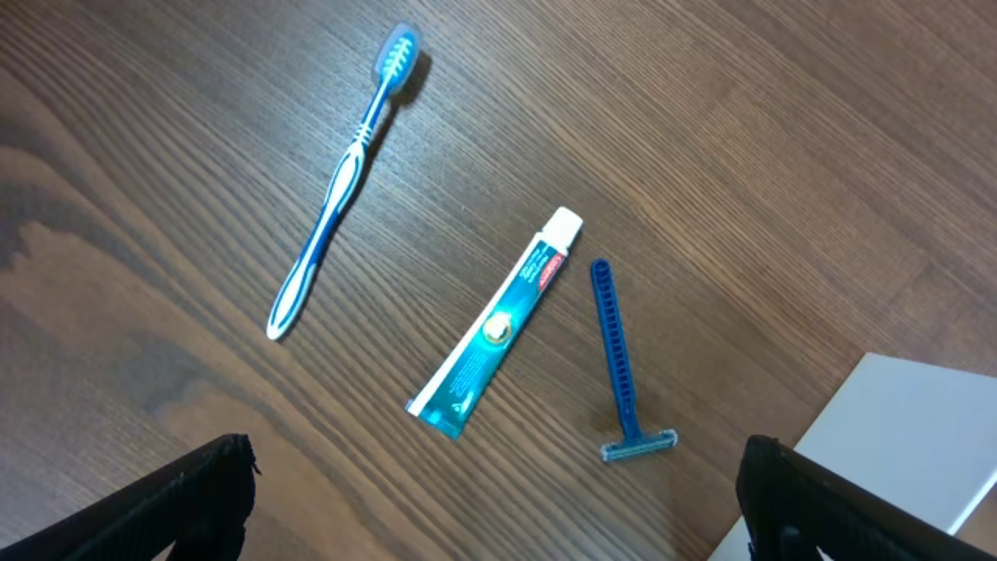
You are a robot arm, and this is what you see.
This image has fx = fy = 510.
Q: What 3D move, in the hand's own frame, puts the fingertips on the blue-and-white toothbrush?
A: 5.4 cm left; 6.4 cm up; 22.6 cm forward
